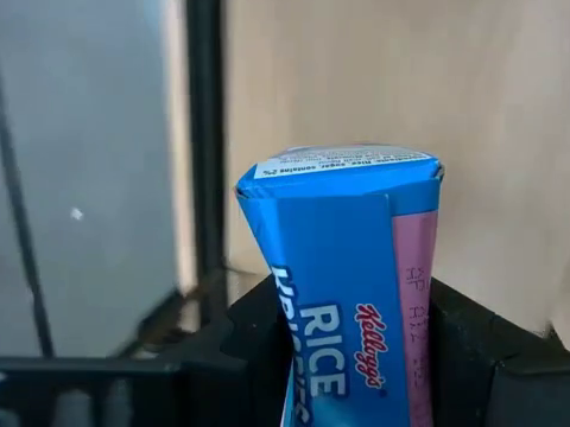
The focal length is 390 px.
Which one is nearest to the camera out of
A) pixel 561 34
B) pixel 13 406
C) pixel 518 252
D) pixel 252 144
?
pixel 13 406

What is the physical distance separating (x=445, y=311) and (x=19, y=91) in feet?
5.861

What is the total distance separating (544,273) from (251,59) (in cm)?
19.8

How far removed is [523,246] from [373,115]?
10.6cm

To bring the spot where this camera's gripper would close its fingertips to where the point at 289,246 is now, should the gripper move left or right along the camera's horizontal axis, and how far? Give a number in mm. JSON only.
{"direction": "left", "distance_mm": 19}

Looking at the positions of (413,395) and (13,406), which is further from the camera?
(413,395)

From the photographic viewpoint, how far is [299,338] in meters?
0.071

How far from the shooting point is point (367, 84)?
7.81 inches

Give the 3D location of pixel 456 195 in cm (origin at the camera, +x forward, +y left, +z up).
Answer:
(19.9, -9.2, 1.0)

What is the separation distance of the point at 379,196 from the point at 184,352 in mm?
40

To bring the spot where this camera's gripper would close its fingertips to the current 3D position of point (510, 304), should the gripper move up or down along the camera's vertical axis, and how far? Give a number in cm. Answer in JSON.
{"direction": "down", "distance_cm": 3.1}

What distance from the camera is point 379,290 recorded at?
68 millimetres

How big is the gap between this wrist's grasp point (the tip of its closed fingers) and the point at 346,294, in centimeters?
4.1

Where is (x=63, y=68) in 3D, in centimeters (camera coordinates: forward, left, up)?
(138.5, 75.9, 50.1)

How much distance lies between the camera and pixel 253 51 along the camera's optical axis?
21.4 centimetres

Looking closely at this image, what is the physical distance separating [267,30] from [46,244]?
1784 mm

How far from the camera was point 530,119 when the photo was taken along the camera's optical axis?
17.7 cm

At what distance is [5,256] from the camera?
5.904ft

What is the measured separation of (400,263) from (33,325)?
7.347ft

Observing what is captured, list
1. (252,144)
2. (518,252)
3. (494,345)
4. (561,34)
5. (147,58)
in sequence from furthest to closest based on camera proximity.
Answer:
(147,58), (252,144), (518,252), (561,34), (494,345)

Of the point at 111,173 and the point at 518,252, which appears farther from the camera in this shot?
the point at 111,173

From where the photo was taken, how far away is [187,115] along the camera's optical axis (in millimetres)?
266

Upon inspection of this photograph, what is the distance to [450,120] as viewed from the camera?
0.189 meters

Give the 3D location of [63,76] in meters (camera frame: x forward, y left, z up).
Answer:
(1.396, 0.765, 0.476)

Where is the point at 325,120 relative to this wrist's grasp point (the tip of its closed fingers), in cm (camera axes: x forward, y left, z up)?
(10.3, -0.4, 7.1)

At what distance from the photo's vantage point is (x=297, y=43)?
20.5 centimetres

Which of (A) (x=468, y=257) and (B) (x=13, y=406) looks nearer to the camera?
(B) (x=13, y=406)
